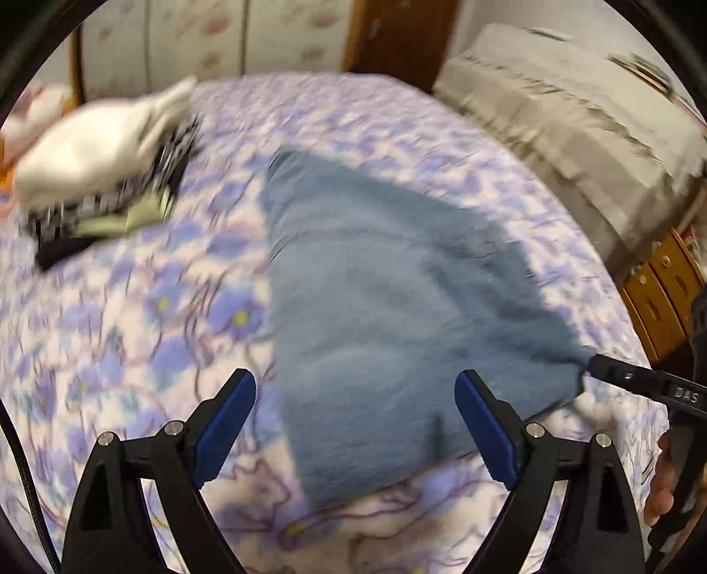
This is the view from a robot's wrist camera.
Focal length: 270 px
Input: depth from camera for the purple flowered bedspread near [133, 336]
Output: 17.9 cm
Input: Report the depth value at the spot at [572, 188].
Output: 71.1 cm
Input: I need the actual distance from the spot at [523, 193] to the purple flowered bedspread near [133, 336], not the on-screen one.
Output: 62.0 cm
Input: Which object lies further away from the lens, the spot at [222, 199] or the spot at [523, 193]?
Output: the spot at [523, 193]
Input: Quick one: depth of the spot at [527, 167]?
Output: 85.3 cm
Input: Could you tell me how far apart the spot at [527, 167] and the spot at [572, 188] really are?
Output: 21.8 cm
